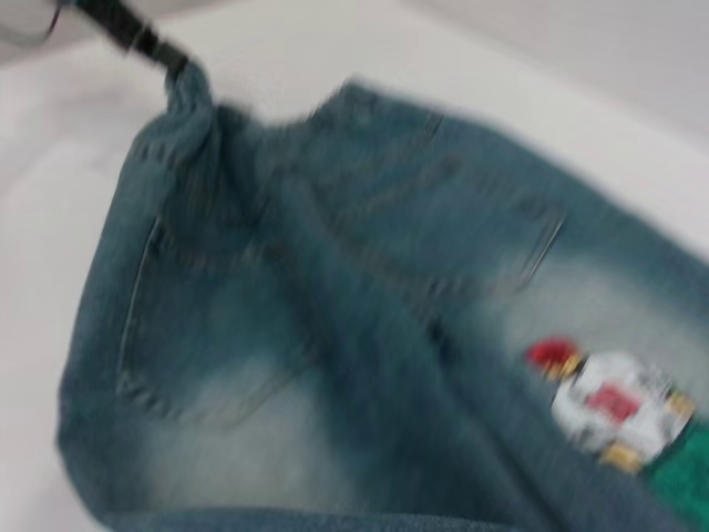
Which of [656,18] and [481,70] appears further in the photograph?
[481,70]

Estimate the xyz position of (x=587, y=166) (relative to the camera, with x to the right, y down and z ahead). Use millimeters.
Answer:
(172, -77, 515)

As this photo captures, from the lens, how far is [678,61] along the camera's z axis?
480 millimetres

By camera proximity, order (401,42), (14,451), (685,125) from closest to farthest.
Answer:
(14,451), (685,125), (401,42)

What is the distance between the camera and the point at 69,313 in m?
0.443

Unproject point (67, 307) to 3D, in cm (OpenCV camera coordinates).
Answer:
(-19.5, 2.6, 44.8)

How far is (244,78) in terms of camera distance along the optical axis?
0.702m

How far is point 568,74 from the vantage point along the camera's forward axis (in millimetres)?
579

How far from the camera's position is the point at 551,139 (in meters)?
0.552

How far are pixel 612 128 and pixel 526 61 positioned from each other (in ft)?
0.370

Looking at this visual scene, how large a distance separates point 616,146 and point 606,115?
1.54 inches

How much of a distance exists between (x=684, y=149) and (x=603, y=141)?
0.200ft

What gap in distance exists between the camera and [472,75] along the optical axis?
65.5 centimetres

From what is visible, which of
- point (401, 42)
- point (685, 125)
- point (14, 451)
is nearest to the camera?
point (14, 451)

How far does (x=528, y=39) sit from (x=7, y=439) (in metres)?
0.506

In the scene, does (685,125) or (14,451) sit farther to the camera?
(685,125)

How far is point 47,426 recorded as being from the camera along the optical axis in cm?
36.9

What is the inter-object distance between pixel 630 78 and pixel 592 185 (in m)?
0.102

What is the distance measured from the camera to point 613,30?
51.9 centimetres

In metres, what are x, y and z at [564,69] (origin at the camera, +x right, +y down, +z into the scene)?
(0.173, -0.170, 0.578)

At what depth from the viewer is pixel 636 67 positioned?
1.686 ft

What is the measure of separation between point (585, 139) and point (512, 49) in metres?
0.133
